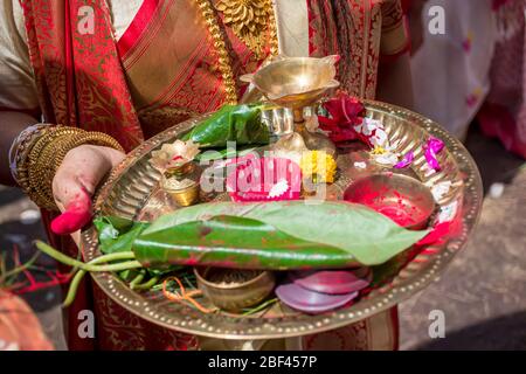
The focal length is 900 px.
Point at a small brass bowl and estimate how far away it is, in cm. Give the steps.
Location: (394, 198)
Edges: (351, 184), (434, 210)
Size in pixels = sqrt((434 - 351)^2 + (210 - 184)^2) = 87 px
Actual size ≈ 7.1 cm
Distance from the camera = focal length * actual size / size in pixels = 900 * 7.1 / 87 = 73.4 cm
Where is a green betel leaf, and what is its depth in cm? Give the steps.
Location: (311, 224)
Edges: (157, 220), (423, 236)
Size in pixels = sqrt((423 - 157)^2 + (236 - 220)^2) = 266 px
Actual size ≈ 20.0 cm
Distance from the camera = focal length * actual size / size in pixels = 900 * 20.0 / 266 = 67.7 cm
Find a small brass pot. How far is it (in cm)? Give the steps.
Location: (234, 289)
Edges: (198, 285), (271, 291)
Size in pixels = sqrt((271 - 198)^2 + (291 - 285)^2) = 73 px
Actual size ≈ 5.3 cm
Distance from the camera = focal length * actual size / size in pixels = 900 * 5.3 / 73 = 65.3 cm
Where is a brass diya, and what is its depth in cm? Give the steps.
Location: (297, 94)
Edges: (288, 57), (312, 149)
Size in pixels = sqrt((312 - 288)^2 + (149 - 57)^2) = 95 px
Actual size ≈ 8.3 cm
Distance from the camera = focal length * actual size / size in pixels = 900 * 8.3 / 95 = 78.6 cm
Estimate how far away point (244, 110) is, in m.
0.805
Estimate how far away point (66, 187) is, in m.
0.753
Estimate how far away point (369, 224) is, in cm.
67.3
